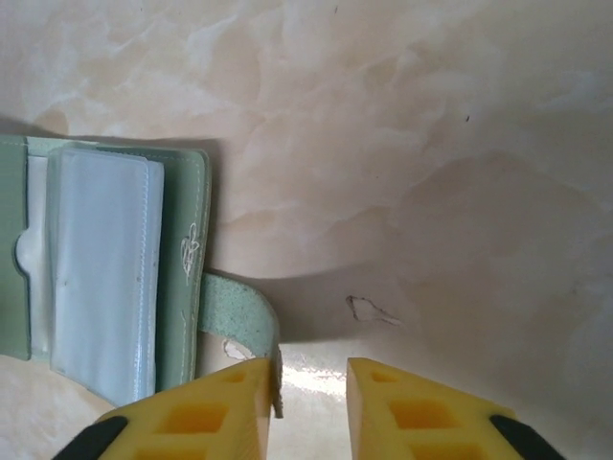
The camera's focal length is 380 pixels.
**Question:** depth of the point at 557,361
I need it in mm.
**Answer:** 92 mm

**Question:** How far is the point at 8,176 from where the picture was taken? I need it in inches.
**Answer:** 6.6 in

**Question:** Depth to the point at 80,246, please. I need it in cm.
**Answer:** 14.5 cm

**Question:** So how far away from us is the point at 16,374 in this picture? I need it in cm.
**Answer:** 19.4 cm

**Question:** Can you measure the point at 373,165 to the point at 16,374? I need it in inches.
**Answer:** 8.3 in

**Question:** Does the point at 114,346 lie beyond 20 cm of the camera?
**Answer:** no

